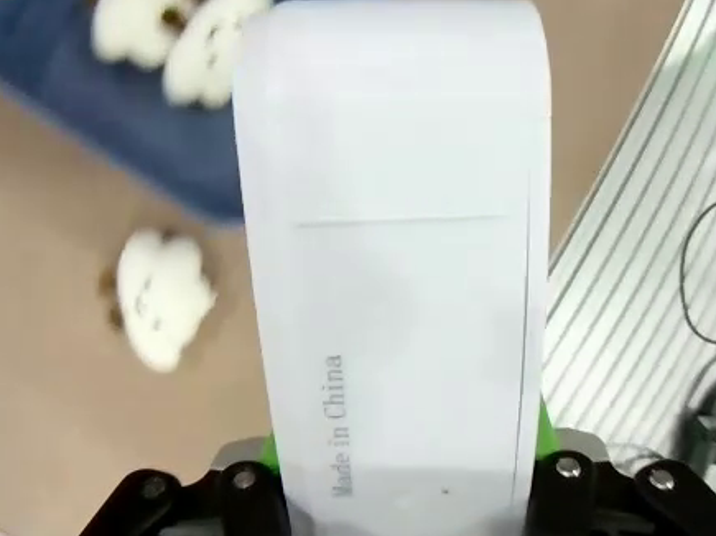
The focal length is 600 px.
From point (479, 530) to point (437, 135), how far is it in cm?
7.5

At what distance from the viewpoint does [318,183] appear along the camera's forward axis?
8.7cm

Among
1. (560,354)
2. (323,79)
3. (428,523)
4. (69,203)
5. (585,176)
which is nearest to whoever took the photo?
(323,79)

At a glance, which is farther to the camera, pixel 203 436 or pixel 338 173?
pixel 203 436

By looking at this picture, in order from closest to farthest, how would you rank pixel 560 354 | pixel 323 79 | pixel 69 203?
1. pixel 323 79
2. pixel 69 203
3. pixel 560 354

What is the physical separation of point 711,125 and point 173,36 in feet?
2.141

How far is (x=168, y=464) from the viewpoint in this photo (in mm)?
506

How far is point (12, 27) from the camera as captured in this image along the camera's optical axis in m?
0.406

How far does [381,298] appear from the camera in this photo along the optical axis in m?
0.093

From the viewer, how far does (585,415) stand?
0.713 meters

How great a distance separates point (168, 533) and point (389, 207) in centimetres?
7.0

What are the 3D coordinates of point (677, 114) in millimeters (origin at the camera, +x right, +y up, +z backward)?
(400, 190, -658)

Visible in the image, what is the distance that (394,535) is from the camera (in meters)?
0.108

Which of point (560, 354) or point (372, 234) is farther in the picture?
point (560, 354)

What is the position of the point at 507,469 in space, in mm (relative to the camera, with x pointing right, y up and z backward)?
(27, -37, -103)

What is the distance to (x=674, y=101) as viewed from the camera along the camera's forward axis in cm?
65.5

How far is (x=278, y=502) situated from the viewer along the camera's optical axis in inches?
4.05

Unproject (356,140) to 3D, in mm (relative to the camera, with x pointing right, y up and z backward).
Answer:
(0, 18, -85)

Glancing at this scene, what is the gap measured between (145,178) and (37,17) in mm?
196

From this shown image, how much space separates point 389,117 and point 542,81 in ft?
0.076

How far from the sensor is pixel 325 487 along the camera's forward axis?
0.105 meters

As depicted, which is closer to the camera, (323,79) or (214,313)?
(323,79)

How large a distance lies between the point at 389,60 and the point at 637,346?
729 millimetres
